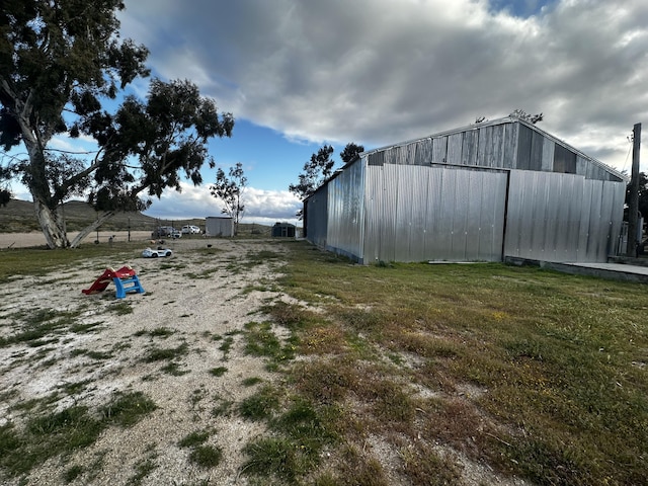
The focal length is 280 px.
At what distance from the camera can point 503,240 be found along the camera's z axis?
12.0 meters

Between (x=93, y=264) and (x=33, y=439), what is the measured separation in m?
9.99

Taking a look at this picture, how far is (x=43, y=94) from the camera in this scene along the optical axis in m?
12.5

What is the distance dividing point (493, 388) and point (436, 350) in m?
0.79

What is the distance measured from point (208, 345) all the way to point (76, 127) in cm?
1950

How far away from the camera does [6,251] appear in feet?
42.8

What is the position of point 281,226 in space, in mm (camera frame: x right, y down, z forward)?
(-4966, -1975, 33219)

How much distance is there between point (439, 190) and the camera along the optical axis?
11.1m

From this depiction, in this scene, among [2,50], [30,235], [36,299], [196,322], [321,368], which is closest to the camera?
[321,368]

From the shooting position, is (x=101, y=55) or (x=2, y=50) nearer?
(x=2, y=50)

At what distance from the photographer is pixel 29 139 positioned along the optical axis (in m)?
13.8

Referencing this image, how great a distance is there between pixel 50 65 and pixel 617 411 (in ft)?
63.8

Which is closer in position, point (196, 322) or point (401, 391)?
point (401, 391)

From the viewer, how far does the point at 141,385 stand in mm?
2705

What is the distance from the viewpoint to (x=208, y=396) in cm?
252

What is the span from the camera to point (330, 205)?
1591cm

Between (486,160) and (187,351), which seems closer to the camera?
(187,351)

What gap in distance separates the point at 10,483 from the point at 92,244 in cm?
2016

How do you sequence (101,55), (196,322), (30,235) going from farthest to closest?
(30,235), (101,55), (196,322)

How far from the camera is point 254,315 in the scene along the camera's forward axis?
4.74 meters

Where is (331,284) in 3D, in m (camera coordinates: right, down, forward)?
(0.19, 1.03, 7.09)

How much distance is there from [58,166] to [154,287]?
12784 mm

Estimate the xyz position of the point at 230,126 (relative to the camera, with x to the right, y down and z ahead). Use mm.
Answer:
(-6863, -8569, 20594)
